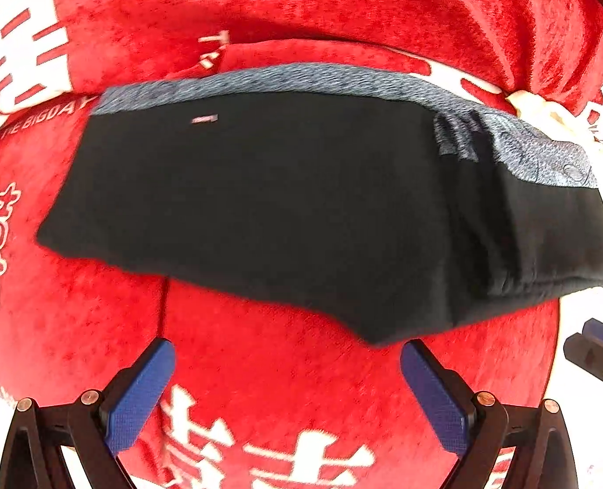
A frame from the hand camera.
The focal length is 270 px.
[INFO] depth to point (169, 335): 18cm.
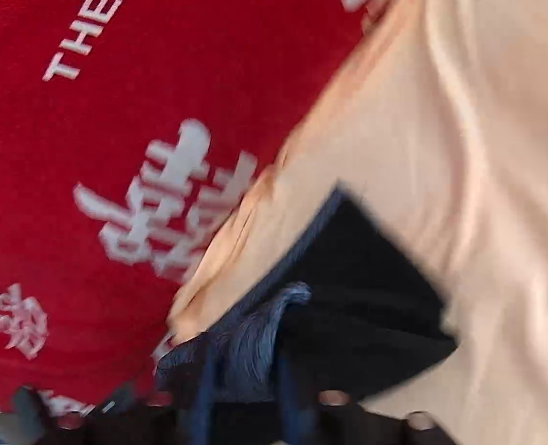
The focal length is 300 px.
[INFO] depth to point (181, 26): 19cm.
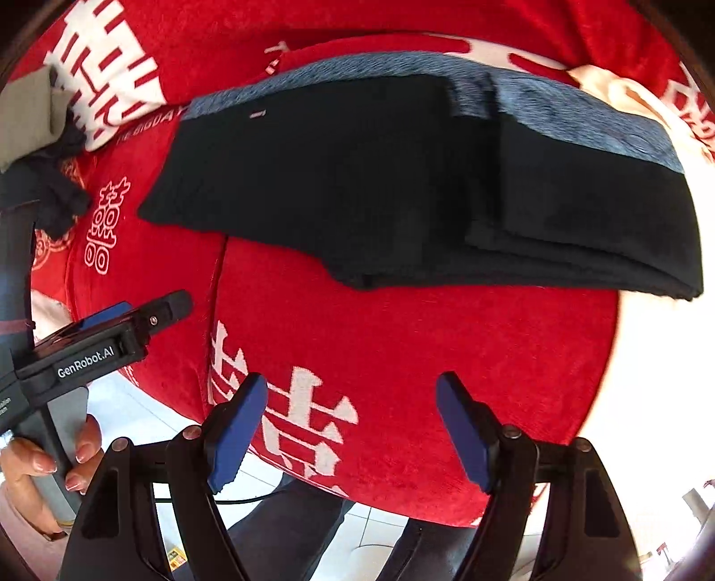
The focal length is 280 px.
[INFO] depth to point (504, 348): 16cm.
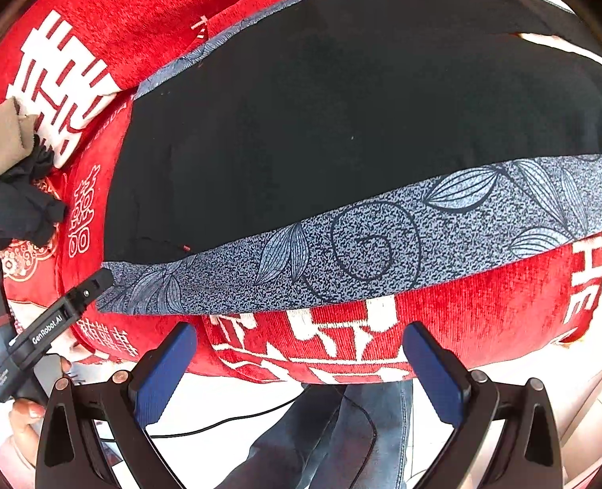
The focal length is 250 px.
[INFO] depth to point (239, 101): 19cm.
